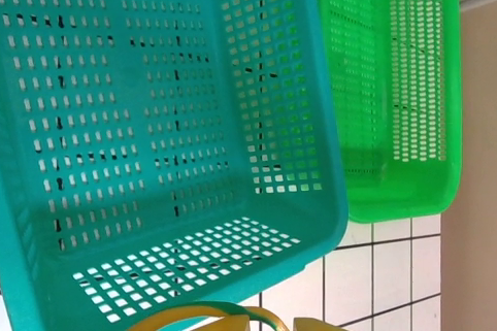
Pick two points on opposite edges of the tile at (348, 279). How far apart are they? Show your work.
Actual size ≈ 9.4 cm
Edges: (348, 249), (348, 321)
Size in the image = 321 - 249 = 72 px
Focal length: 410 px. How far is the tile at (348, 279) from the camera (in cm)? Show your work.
Distance from the camera = focal length × actual size / size in the image = 410 × 9.4 / 72 = 53.5 cm
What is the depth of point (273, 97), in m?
0.372
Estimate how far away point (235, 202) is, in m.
0.407
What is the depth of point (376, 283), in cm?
57.1
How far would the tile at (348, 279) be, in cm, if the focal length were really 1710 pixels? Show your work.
Distance from the camera = focal length × actual size / size in the image = 1710 × 9.4 / 72 = 223.2 cm
